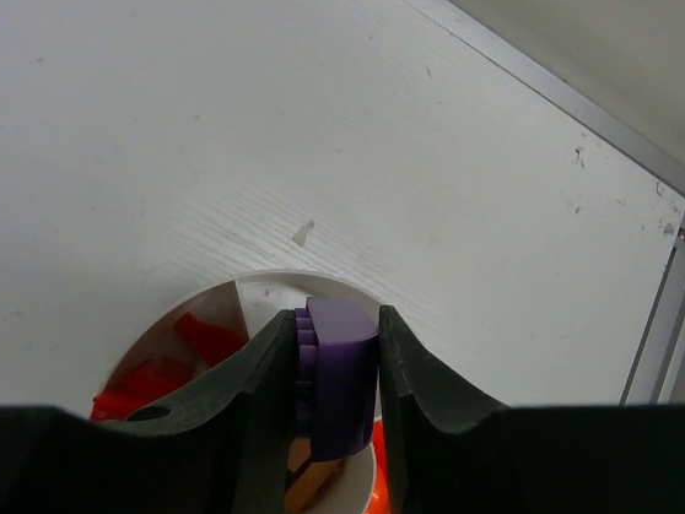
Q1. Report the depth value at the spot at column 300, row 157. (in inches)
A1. Depth: 11.9 in.

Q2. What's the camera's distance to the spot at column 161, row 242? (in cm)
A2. I'd say 27.9 cm.

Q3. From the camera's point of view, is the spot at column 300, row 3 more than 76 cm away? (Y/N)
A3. N.

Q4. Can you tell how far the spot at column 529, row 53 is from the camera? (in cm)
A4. That's 36.2 cm.

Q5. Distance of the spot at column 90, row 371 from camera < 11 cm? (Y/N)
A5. N.

